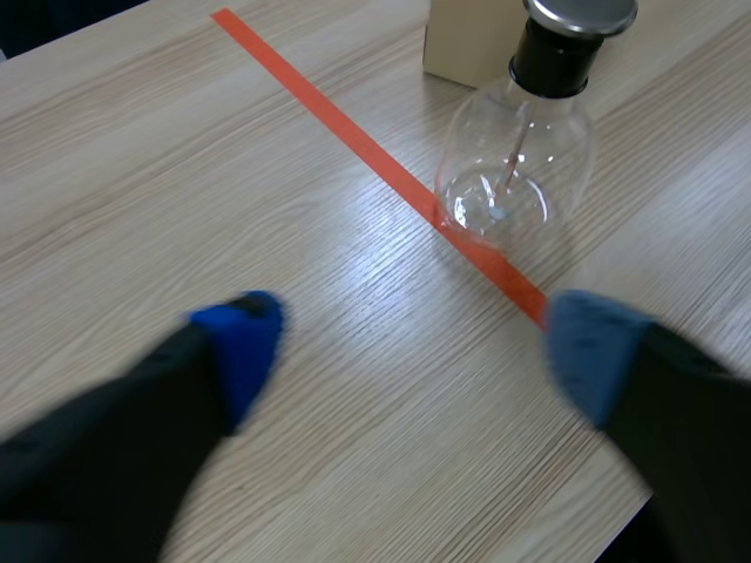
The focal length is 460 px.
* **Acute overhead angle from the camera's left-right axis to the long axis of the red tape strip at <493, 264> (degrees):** 51 deg
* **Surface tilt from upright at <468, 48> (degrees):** 10 deg
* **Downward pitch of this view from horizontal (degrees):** 63 deg
